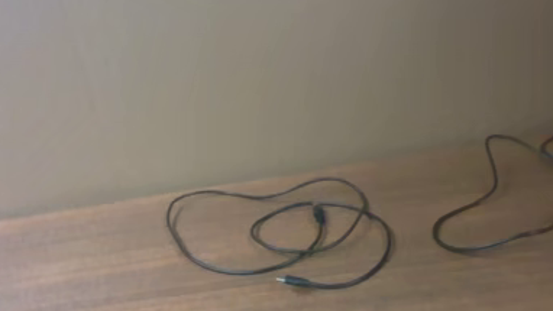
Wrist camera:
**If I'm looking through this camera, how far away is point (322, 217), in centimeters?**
50.9 cm

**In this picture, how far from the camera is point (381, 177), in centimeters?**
57.8 cm

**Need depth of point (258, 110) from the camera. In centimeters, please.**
62.0 cm

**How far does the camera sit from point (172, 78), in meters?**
0.603 m

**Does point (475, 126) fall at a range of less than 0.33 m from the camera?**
no

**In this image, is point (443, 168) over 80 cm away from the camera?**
no

